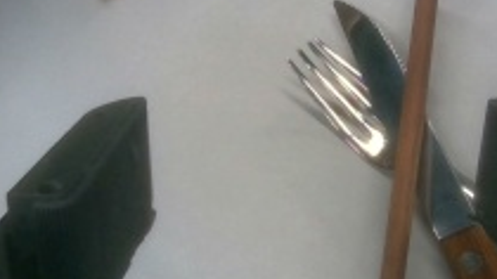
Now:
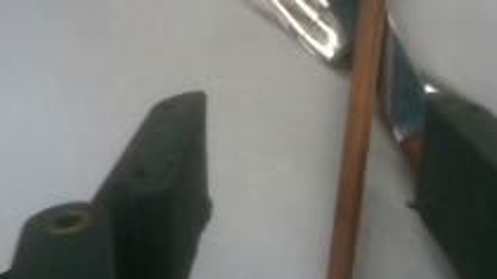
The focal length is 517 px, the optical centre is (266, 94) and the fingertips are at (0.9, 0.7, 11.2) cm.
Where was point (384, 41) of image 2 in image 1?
[424, 142]
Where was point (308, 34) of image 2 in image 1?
[354, 134]
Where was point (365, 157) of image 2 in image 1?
[408, 240]
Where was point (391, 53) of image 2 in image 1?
[431, 154]
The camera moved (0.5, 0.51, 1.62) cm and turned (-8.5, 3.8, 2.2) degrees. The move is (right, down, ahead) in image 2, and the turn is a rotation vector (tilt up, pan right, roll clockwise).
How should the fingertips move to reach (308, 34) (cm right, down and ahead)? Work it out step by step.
Same point in image 1: (354, 134)
Lens distortion: small
Without the rotation = (354, 134) rotated by (8.5, -3.8, -2.2) degrees = (319, 54)
Shift in y = 54 - 34 = 20 px
Pixels from centre = 54 - 94 = -40 px
Depth = (focal length * move down - pixels from centre * move ahead) / shift = (517 * 0.51 - (-40) * 1.62) / 20 = (263.67 - (-64.8)) / 20 = 328.47 / 20 = 16.4 cm
Right of the camera = (x - centre x) * depth / focal length = (308 - 266) * 16.4 / 517 = 1.3 cm
Down from the camera = (y - centre y) * depth / focal length = (34 - 94) * 16.4 / 517 = -1.9 cm
From the fingertips = (right, down, depth) - fingertips = (1.3, -1.9, 16.4) - (0.9, 0.7, 11.2) = (0.4, -2.6, 5.2) cm
Would closing now pinch that exact spot? no
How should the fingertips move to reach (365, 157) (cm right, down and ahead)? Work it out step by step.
Same point in image 1: (408, 240)
Lens distortion: small
Without the rotation = (408, 240) rotated by (8.5, -3.8, -2.2) degrees = (372, 154)
Shift in x = 372 - 365 = 7 px, too small to triangulate
Depth by eye ≈ 14.0 cm
Right of the camera = (x - centre x) * depth / focal length = (365 - 266) * 14.0 / 517 = 2.7 cm
Down from the camera = (y - centre y) * depth / focal length = (157 - 94) * 14.0 / 517 = 1.7 cm
From the fingertips = (right, down, depth) - fingertips = (2.7, 1.7, 14.0) - (0.9, 0.7, 11.2) = (1.8, 1.0, 2.8) cm
Would closing now pinch that exact spot? no
